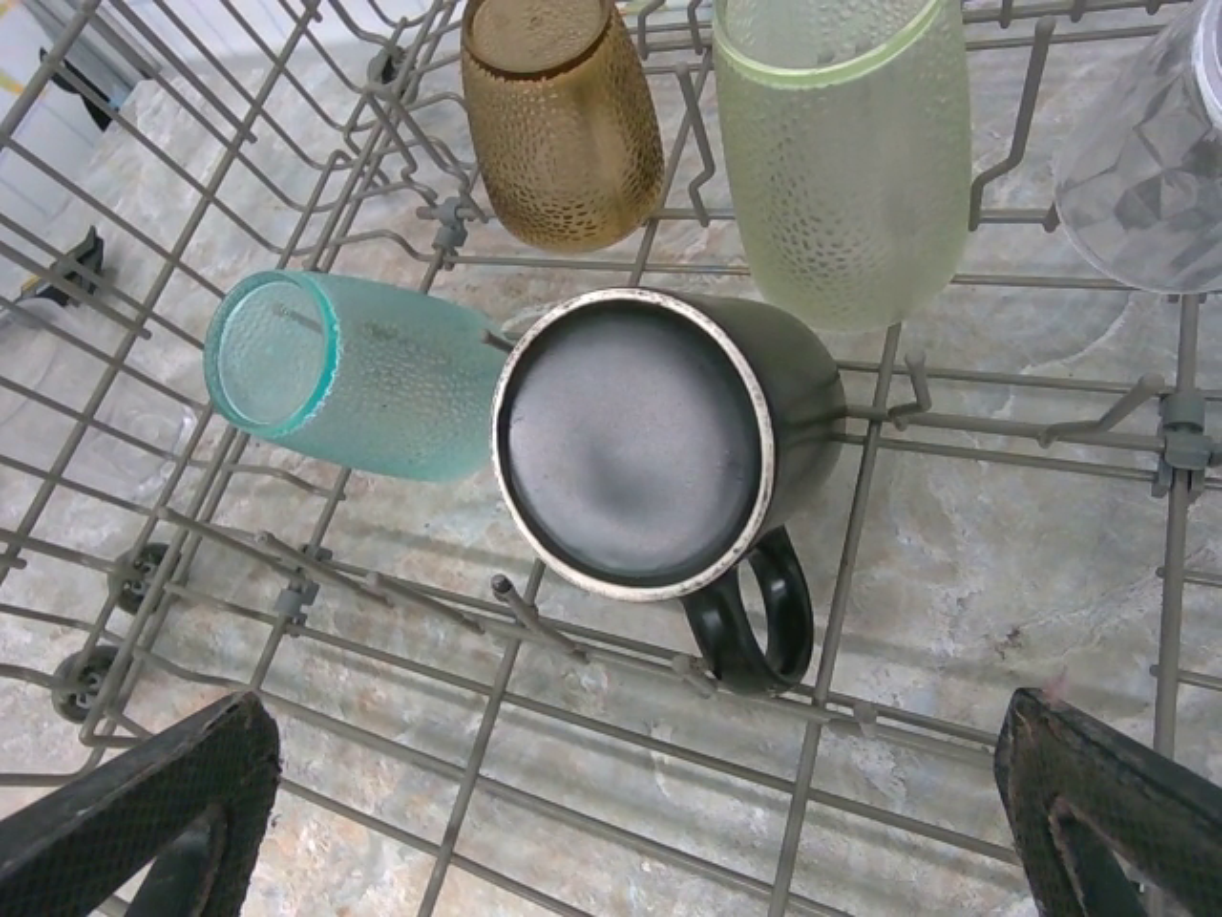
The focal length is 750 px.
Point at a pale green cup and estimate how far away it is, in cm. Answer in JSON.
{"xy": [841, 146], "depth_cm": 19.2}
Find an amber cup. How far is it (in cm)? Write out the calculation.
Position in the image: (560, 115)
Edges: (473, 136), (651, 103)
Apparent size = √((651 − 473)² + (136 − 103)²) = 181 px
Actual size ≈ 6.4 cm
Distance from the camera = focal length × actual size / apparent size = 750 × 6.4 / 181 = 26.5 cm
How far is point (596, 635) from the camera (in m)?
0.287
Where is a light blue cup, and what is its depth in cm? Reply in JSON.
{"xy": [363, 373], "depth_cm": 23.7}
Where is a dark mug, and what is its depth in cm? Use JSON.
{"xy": [650, 438], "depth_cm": 18.5}
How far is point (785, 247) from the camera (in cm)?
23.7
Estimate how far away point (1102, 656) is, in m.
0.237
